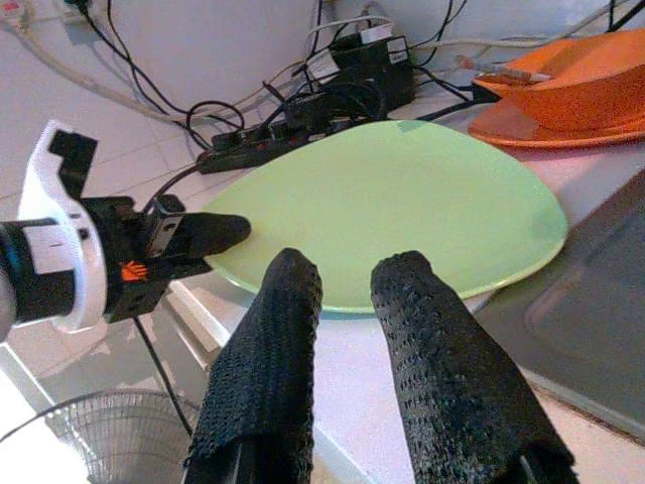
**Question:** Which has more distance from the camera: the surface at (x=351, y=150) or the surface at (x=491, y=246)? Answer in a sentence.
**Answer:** The surface at (x=351, y=150) sits farther back.

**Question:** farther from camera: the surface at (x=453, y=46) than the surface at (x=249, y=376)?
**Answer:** yes

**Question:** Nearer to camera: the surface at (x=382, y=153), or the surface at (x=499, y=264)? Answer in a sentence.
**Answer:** That's the surface at (x=499, y=264).

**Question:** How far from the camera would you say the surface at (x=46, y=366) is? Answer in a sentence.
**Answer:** The depth is 65.9cm.

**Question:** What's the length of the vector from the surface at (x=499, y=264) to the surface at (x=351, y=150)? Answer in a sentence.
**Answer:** They're about 18.1cm apart.

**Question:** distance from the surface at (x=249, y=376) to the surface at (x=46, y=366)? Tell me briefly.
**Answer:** 76.3cm

